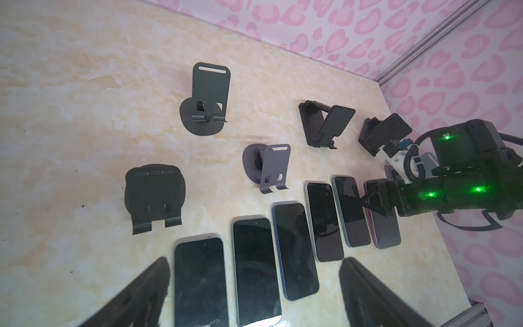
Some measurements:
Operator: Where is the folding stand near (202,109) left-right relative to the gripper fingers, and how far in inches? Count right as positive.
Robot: -3
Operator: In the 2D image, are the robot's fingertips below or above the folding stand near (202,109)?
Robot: below
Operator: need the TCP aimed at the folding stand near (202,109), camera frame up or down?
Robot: up
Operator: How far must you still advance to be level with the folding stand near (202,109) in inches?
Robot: 10
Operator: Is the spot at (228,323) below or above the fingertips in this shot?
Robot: below
